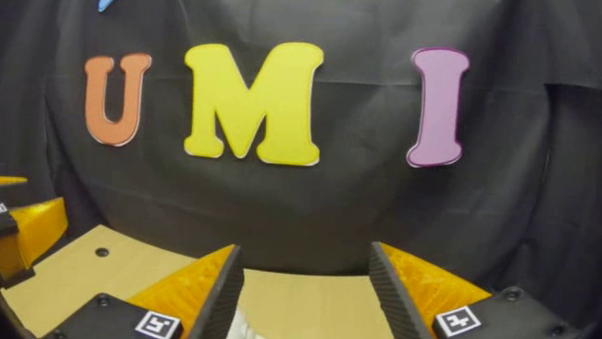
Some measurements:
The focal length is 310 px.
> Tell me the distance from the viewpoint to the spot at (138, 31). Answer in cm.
72.6
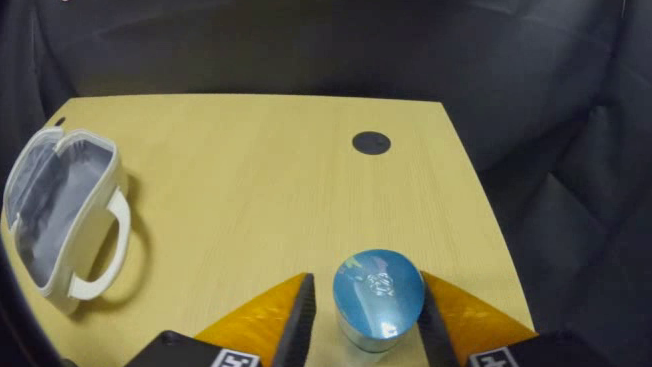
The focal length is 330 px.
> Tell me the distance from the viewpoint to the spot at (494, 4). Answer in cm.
44.3
